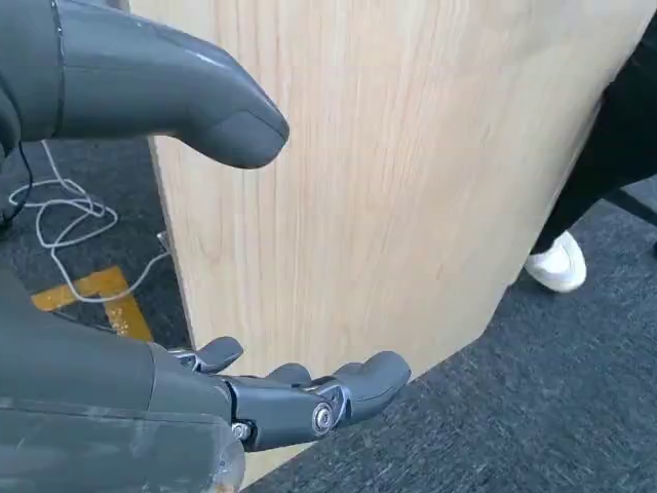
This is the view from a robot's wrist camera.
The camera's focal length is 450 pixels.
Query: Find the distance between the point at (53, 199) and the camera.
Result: Looks like 120.7 cm.
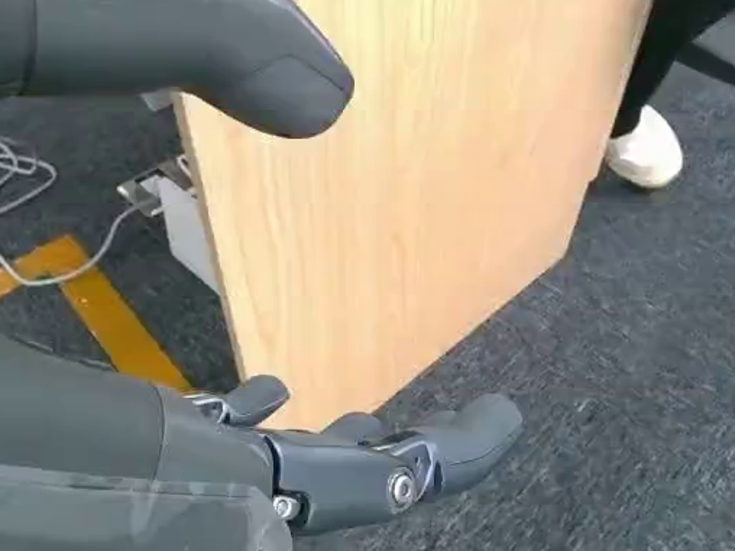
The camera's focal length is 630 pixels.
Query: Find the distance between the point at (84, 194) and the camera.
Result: Looks like 117.4 cm.
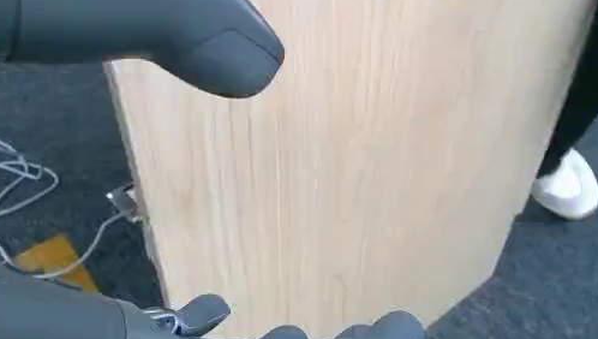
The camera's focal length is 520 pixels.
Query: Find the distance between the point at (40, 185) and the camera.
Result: Looks like 118.3 cm.
